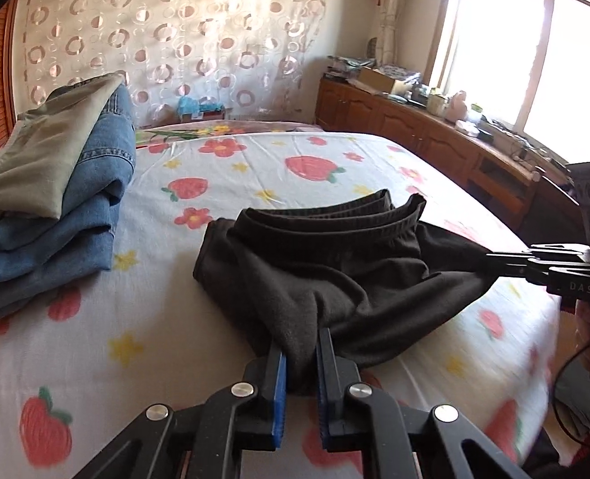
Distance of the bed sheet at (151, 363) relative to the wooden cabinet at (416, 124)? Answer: 1.72 metres
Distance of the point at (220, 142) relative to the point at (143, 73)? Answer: 1.67 metres
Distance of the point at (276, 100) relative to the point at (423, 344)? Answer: 2.13 metres
